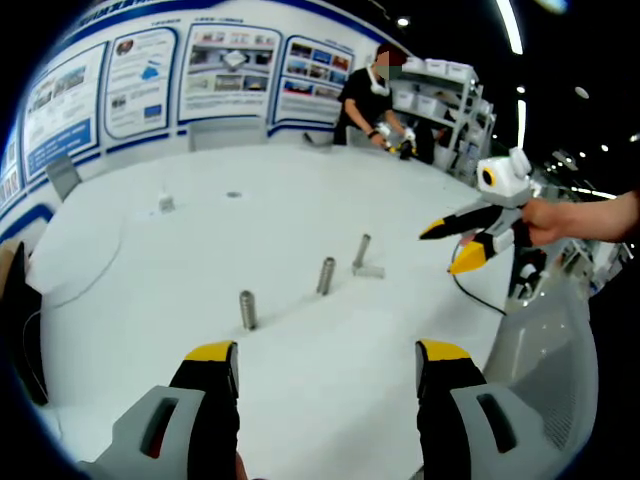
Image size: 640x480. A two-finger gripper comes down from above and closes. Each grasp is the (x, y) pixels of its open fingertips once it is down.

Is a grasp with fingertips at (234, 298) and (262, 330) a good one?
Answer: Yes

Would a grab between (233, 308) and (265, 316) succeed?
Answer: Yes

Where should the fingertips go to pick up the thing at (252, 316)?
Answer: [[240, 330], [255, 297]]

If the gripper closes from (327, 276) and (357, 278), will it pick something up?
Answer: No

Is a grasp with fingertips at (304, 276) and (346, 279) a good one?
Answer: Yes

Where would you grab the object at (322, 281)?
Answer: [[309, 276], [341, 278]]

